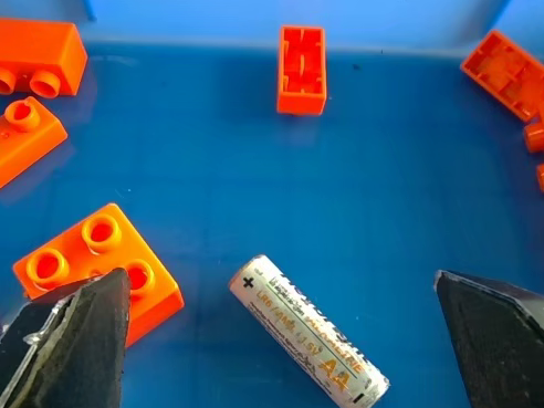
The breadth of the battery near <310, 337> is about 1.4 centimeters.
